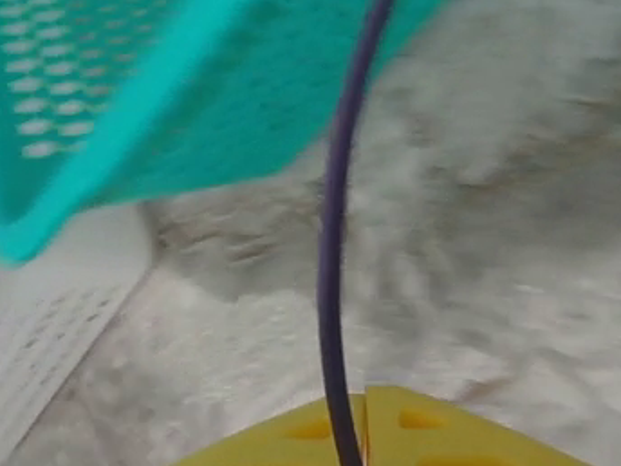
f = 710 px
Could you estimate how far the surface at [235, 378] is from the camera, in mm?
about 299 millimetres
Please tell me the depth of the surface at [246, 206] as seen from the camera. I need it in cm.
about 30.3 centimetres
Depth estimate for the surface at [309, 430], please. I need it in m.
about 0.083 metres
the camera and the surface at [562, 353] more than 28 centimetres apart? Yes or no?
no
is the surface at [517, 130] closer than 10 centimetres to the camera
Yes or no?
no
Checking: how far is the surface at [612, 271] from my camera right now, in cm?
about 18.9 centimetres
